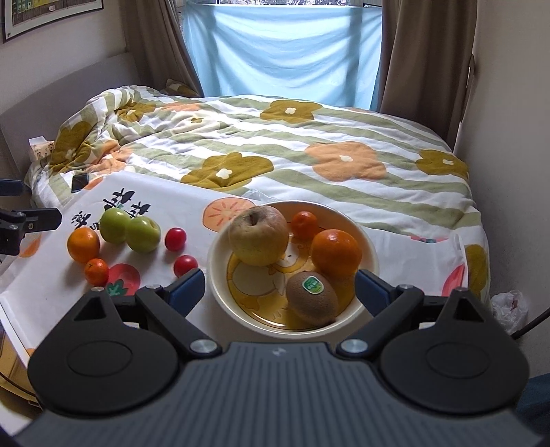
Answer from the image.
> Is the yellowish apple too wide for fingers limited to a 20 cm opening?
no
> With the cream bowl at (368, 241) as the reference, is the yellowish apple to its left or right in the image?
left
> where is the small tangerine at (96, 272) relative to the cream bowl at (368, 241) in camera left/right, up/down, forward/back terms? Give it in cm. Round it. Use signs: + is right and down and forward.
[-37, +5, -3]
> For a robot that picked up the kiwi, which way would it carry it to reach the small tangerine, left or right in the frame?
left
